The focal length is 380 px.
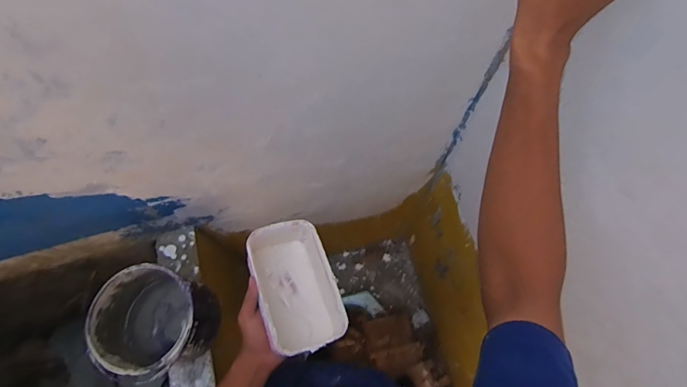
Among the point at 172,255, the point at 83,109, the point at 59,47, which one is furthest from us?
the point at 172,255

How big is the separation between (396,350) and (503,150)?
1265mm

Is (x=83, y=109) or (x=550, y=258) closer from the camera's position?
(x=550, y=258)

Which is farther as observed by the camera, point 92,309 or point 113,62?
point 92,309

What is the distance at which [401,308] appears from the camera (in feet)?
5.121

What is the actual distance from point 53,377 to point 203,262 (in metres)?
0.898

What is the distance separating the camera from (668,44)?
329 mm

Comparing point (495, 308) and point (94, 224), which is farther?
point (94, 224)

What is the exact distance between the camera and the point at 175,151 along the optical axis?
0.606 metres

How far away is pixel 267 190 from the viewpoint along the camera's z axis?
2.667 ft

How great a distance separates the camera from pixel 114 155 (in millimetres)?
573

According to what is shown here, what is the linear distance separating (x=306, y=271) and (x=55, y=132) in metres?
0.401

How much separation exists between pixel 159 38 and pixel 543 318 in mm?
466

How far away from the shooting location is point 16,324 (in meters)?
1.200

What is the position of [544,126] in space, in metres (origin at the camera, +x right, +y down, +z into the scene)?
(0.168, -0.056, 0.323)

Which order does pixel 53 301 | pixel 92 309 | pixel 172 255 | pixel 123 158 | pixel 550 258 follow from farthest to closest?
pixel 53 301 → pixel 172 255 → pixel 92 309 → pixel 123 158 → pixel 550 258

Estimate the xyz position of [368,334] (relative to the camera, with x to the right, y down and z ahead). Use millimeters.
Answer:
(98, 554, 1513)

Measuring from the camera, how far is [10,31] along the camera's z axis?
1.154ft

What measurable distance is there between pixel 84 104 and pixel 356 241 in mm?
1250

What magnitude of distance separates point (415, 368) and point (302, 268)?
0.969m

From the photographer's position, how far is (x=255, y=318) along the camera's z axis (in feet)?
1.879

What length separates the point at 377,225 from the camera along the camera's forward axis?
1.605m

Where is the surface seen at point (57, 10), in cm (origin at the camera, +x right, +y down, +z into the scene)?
(-25.9, -16.5, 34.9)
